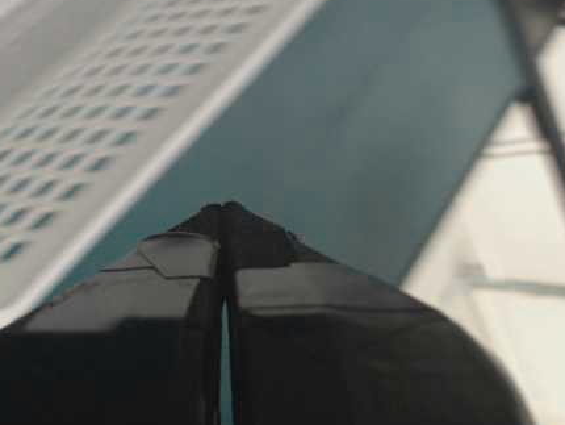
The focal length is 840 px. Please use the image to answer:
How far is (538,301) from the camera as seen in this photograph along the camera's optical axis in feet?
8.810

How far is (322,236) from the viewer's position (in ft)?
1.851

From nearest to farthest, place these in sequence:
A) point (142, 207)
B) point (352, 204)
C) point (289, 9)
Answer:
point (289, 9) < point (142, 207) < point (352, 204)

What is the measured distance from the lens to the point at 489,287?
2767 millimetres

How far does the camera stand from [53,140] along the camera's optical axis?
335 millimetres

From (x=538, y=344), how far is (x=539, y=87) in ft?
7.125

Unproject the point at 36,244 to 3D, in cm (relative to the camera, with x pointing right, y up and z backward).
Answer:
(-8.1, -1.0, -27.0)

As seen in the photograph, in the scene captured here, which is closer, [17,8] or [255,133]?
[17,8]

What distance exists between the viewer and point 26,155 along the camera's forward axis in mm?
333

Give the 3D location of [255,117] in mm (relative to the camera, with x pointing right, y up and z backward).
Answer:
(-17, 58, -513)

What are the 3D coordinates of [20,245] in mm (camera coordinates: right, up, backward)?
(-88, -11, -275)

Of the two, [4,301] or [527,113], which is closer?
[4,301]

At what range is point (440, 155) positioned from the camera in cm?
67.3

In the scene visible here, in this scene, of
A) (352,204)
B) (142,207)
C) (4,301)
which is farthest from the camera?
(352,204)

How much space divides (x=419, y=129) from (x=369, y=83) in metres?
0.071

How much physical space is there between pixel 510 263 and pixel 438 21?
2.037 meters

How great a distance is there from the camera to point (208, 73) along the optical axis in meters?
0.313

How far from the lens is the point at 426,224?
2.153 feet

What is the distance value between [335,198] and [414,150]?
0.103m

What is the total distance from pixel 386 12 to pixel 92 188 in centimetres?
38.8

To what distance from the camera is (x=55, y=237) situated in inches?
10.45

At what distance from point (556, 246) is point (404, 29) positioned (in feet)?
6.481

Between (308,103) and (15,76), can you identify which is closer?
(15,76)
